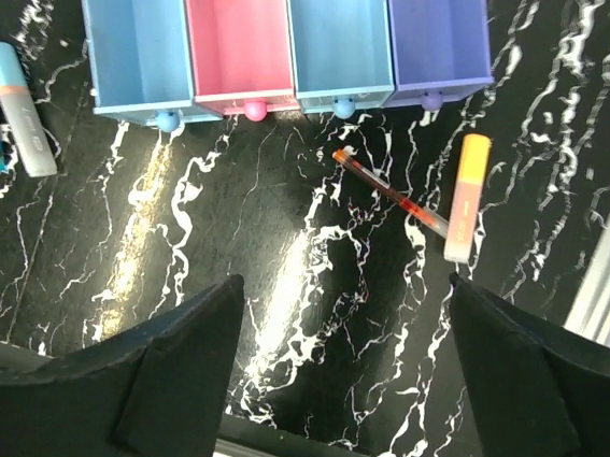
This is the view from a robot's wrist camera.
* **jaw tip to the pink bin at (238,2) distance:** 32.9 centimeters
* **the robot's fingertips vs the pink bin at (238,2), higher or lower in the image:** lower
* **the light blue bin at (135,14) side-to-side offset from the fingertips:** 18.7 centimeters to the left
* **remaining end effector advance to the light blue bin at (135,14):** 30.3 centimeters
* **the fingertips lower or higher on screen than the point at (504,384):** higher
